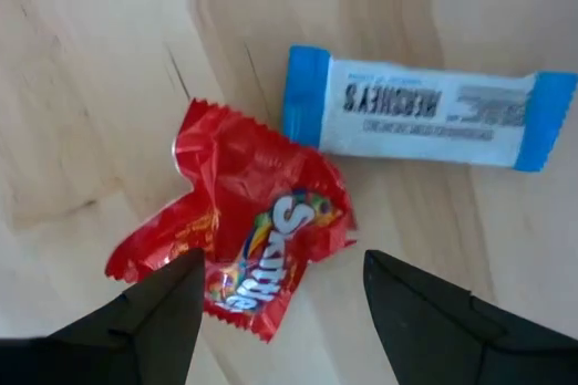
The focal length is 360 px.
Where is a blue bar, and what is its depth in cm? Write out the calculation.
Position in the image: (427, 107)
Endpoints: (285, 96), (561, 124)
Apparent size = sqrt((561 - 285)**2 + (124 - 96)**2) = 277 px
True size ~ 9.5 cm
Distance from the camera = focal length * true size / apparent size = 360 * 9.5 / 277 = 12.3 cm
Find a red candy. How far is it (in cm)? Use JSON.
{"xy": [249, 239], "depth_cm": 10.9}
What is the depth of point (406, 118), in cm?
11.6
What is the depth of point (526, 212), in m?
0.145
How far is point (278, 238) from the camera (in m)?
0.111
